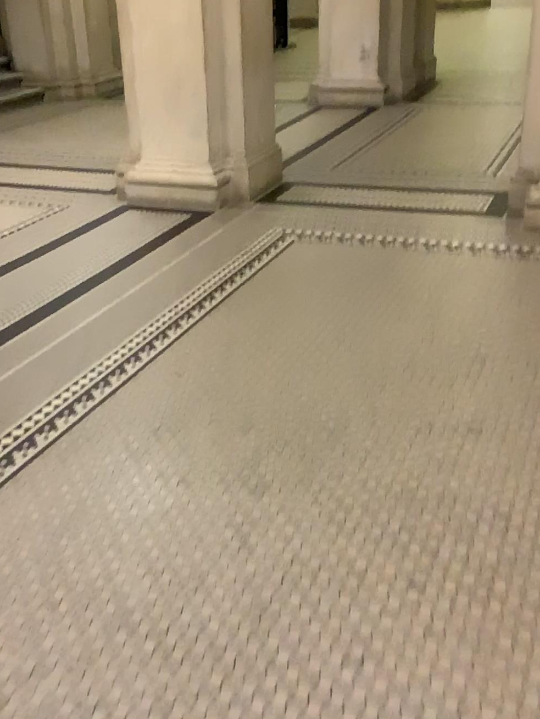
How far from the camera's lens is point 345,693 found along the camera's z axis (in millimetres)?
1964

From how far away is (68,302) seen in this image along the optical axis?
13.9ft

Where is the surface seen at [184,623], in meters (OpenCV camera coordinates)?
(-0.21, 0.66, 2.17)

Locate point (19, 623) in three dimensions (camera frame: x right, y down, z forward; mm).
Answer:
(-633, 668, 2182)

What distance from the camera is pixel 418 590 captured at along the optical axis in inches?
89.5

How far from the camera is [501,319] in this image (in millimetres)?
3904

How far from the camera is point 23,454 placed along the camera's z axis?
2.95 meters

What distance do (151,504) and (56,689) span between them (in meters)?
0.77

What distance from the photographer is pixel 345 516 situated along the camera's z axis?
2.58 metres

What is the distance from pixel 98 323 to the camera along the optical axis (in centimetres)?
399

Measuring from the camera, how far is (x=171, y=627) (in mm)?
2161

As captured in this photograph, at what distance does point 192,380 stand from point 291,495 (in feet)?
2.98

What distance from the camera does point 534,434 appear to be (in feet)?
9.81

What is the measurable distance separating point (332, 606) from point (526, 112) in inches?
145

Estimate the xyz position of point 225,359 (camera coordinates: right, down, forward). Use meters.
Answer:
(-0.18, 0.00, 3.61)

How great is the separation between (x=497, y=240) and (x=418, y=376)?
5.83 feet
